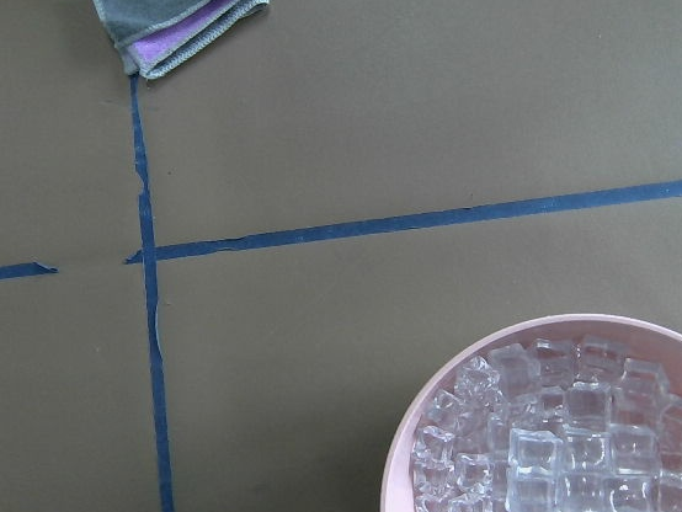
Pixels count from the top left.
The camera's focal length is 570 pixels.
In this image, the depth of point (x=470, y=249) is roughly 38.4 centimeters.
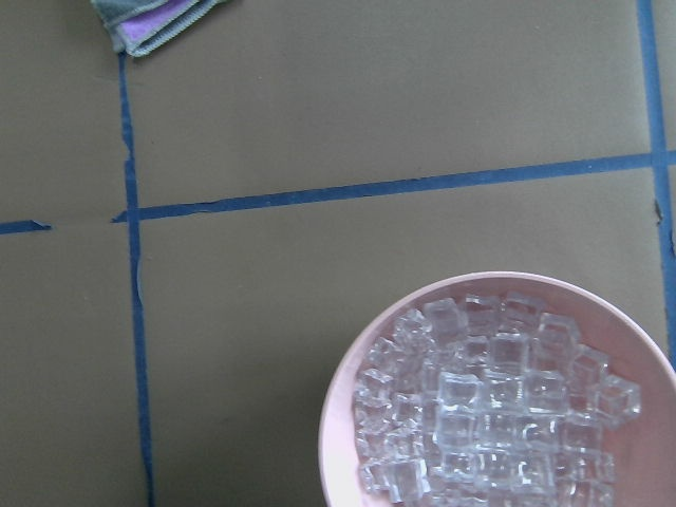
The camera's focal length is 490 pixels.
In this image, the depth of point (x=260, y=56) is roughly 39.1 centimeters.
